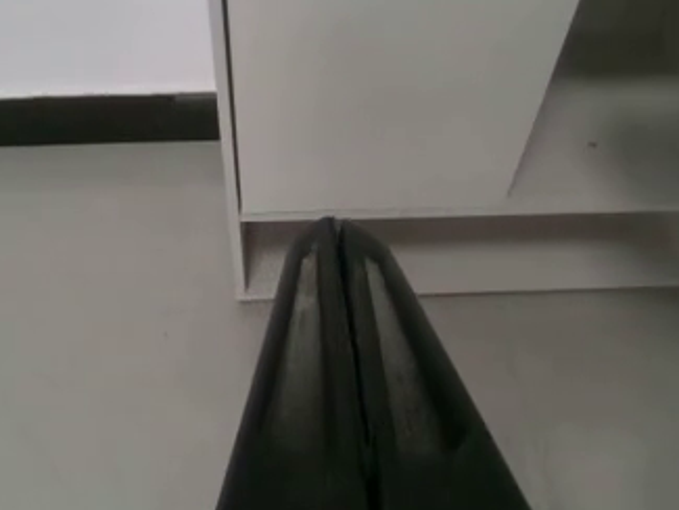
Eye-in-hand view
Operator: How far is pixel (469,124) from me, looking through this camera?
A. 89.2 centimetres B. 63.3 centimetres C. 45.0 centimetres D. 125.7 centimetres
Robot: C
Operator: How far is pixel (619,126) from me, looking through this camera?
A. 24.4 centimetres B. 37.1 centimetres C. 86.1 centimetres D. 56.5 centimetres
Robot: D
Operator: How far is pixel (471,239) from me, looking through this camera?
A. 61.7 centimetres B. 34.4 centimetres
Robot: A
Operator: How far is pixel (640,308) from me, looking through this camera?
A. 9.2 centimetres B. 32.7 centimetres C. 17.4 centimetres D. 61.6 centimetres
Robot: D
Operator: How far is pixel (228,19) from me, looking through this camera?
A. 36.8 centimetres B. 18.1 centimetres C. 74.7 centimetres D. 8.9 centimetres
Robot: A
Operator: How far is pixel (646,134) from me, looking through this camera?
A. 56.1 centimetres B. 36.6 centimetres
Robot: A
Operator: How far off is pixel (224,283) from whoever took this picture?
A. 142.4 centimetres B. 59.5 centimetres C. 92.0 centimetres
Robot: B
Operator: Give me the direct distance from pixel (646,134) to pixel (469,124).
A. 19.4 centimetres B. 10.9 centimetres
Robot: A
